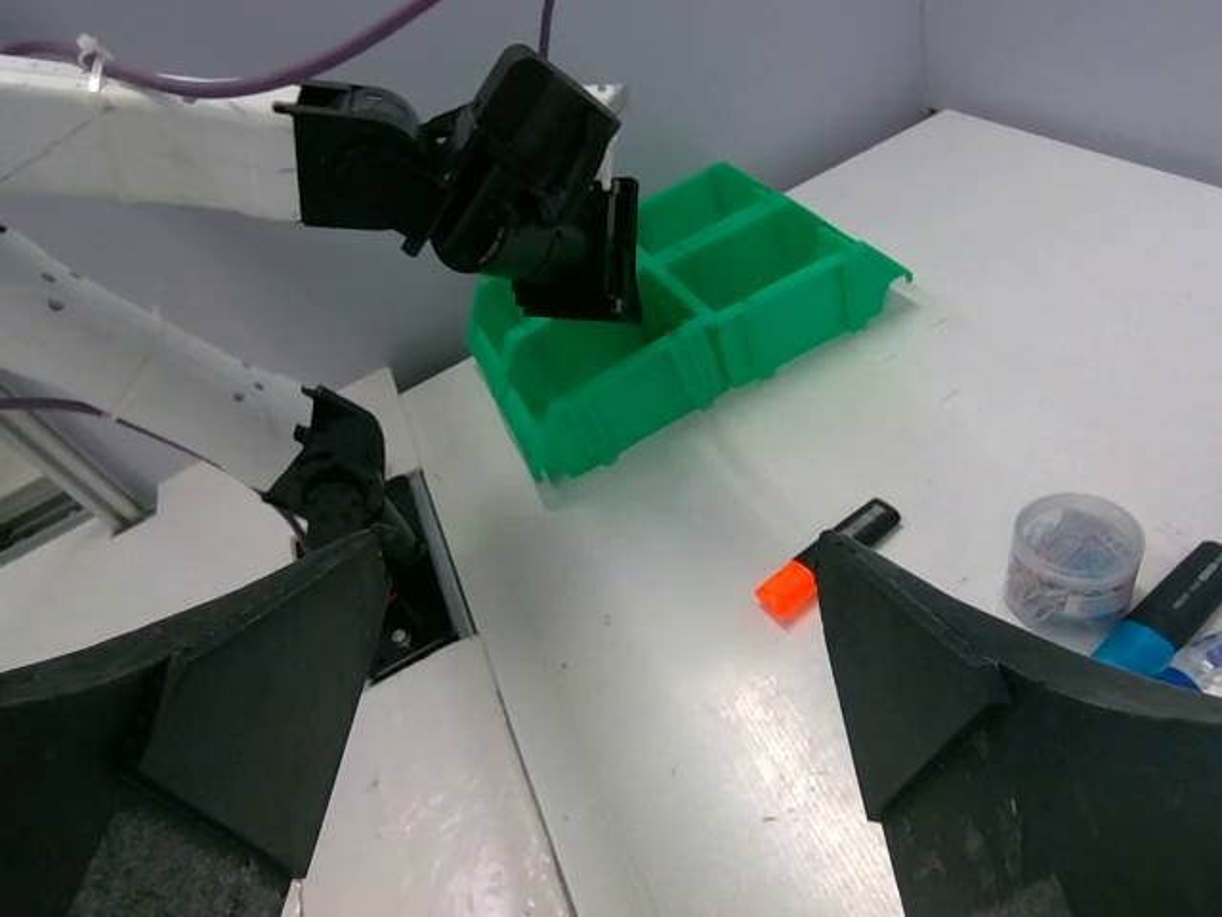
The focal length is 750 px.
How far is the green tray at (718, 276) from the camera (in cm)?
66.5
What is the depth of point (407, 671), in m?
0.52
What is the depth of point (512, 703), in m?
0.48
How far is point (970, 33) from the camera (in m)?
0.79
